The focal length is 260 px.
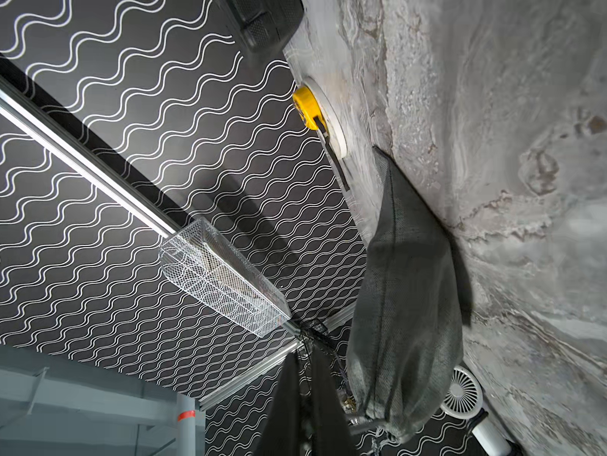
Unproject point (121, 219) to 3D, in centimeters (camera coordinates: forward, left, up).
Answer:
(59.7, 41.7, 1.9)

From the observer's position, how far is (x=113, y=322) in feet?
2.551

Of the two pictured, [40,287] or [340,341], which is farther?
[340,341]

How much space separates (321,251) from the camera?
85.7 centimetres

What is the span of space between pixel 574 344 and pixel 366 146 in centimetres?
22.6

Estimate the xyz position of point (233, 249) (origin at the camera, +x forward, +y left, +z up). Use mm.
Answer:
(645, 175, -49)

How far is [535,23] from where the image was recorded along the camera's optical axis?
77mm

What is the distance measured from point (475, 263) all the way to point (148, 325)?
924 millimetres

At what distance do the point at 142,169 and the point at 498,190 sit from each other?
0.610 meters

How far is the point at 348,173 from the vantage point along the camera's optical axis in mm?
465

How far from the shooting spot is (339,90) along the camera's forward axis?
27.5 cm

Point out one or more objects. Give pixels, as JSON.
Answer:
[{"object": "grey bag", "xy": [404, 296]}]

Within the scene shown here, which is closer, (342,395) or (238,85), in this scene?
(238,85)

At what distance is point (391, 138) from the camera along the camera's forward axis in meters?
0.217

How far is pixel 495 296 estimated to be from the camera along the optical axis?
19.3 centimetres

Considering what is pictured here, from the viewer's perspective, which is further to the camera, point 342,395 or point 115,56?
point 342,395

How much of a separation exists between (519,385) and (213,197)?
61.1 cm

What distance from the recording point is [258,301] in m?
0.673
